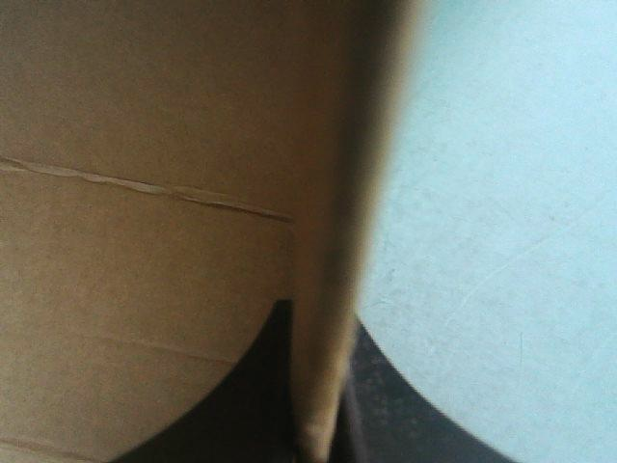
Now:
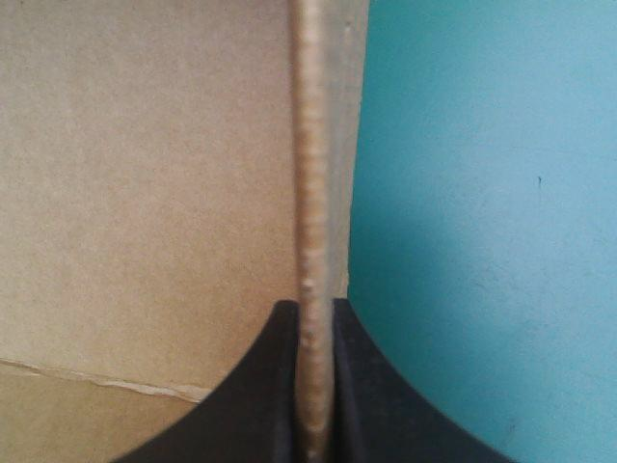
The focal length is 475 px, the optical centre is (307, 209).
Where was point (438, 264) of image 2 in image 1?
out of view
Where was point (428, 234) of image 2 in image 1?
out of view
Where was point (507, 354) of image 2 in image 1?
out of view
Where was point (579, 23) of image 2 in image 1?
out of view
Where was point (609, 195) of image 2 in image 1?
out of view
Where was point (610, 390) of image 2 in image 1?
out of view
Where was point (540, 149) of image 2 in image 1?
out of view
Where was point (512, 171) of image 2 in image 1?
out of view
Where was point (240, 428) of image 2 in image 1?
on the gripper
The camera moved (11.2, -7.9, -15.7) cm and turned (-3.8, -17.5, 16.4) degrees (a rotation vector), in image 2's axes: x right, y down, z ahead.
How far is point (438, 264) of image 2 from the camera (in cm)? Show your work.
In image 1: out of view, so can't triangulate
Depth ≈ 30.5 cm
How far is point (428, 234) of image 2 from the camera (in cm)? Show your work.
In image 1: out of view, so can't triangulate
Depth ≈ 31.1 cm
